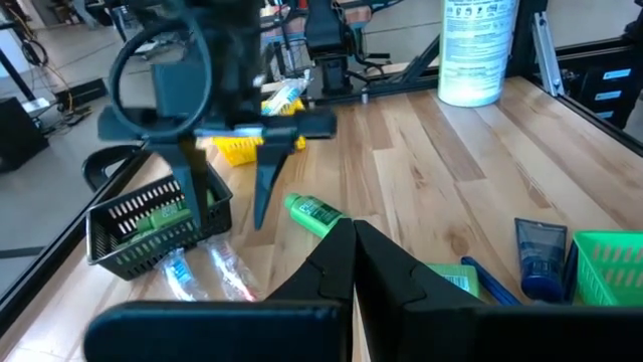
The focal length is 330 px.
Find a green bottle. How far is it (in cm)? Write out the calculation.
Location: (315, 215)
Edge pixels: (303, 226), (320, 201)
Apparent size = sqrt((320 - 303)^2 + (226 - 201)^2) = 30 px
Physical size ≈ 3.5 cm
Depth = focal length * physical size / apparent size = 330 * 3.5 / 30 = 38.5 cm
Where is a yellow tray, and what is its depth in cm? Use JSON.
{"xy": [237, 147], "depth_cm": 50.7}
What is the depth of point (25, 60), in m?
3.507
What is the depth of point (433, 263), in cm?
29.5
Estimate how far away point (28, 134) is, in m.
2.850
